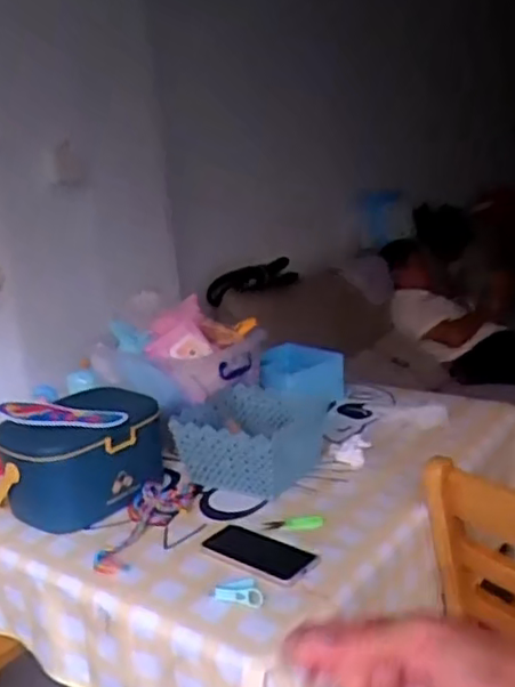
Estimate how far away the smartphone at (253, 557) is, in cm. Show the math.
Edge pixels: (209, 536), (305, 572)
Real size across the line of sight ≈ 15.0 cm
Apparent size = sqrt((305 - 209)^2 + (572 - 536)^2) = 103 px
Focal length ≈ 720 px
Distance from the camera = focal length * real size / apparent size = 720 * 15.0 / 103 = 104.9 cm
